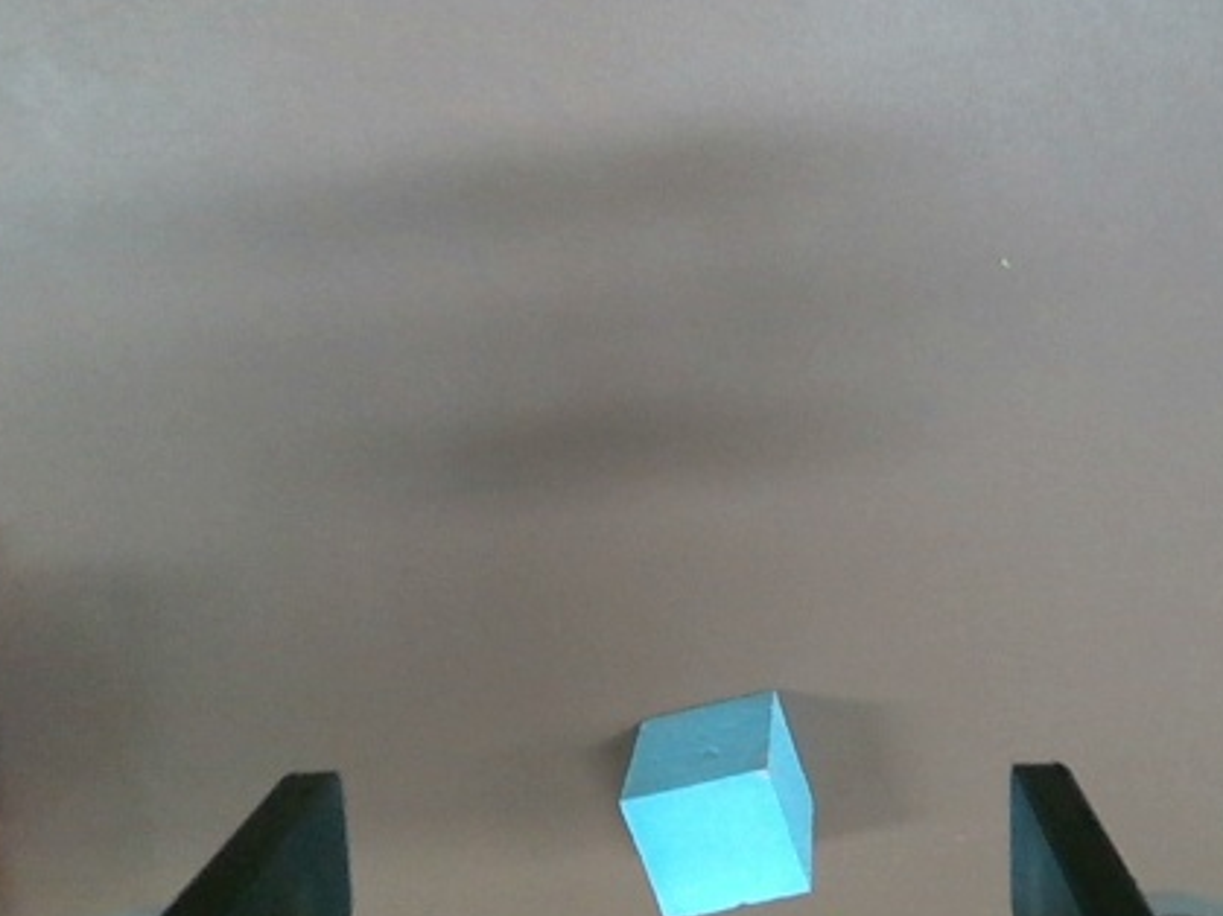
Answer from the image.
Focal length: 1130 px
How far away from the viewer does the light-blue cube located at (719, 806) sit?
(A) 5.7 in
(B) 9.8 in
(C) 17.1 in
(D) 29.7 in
C
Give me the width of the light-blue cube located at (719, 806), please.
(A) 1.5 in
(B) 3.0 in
B
